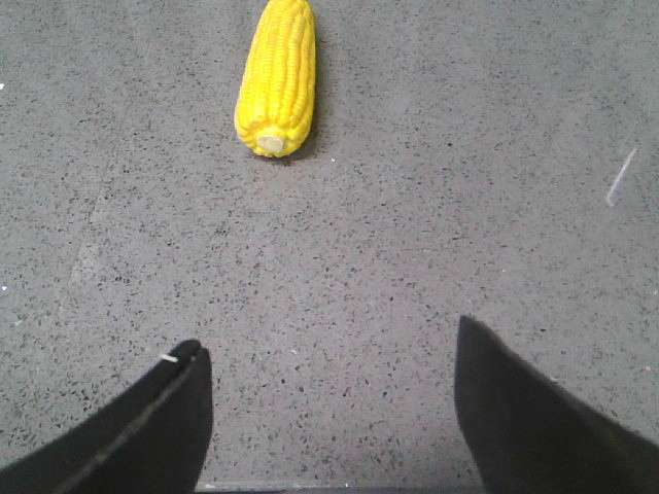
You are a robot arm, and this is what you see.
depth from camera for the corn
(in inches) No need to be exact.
13 inches

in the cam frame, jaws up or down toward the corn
Up

